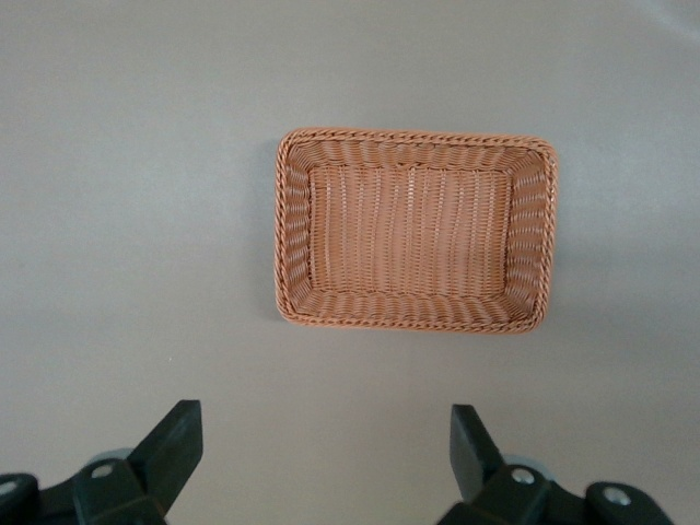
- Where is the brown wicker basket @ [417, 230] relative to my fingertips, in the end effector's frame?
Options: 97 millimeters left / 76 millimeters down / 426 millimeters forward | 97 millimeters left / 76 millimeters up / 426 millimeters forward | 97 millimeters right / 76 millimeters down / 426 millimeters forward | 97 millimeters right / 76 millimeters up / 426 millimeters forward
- 97 millimeters right / 76 millimeters up / 426 millimeters forward
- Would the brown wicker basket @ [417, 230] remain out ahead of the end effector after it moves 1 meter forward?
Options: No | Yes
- No
